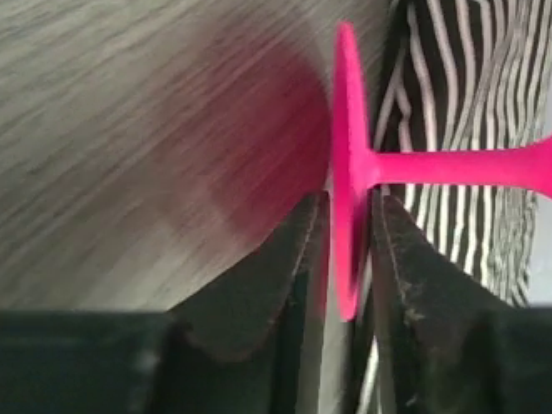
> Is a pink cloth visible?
No
